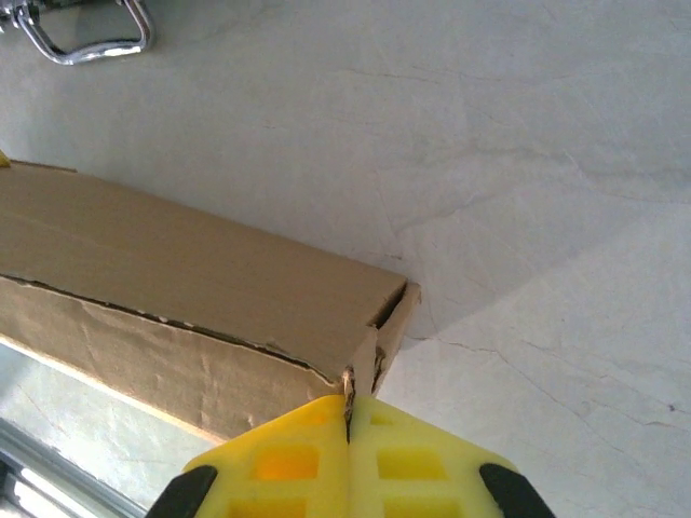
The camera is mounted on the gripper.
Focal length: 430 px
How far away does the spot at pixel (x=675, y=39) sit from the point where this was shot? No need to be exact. 22 cm
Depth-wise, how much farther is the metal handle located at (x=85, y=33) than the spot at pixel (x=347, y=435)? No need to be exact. 26 cm
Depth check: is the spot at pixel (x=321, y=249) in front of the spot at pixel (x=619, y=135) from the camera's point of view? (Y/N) N
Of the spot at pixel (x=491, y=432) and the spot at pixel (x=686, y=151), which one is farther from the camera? the spot at pixel (x=491, y=432)
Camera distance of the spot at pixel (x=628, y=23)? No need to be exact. 23 cm
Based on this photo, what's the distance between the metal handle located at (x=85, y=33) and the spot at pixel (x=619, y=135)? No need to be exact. 38 cm
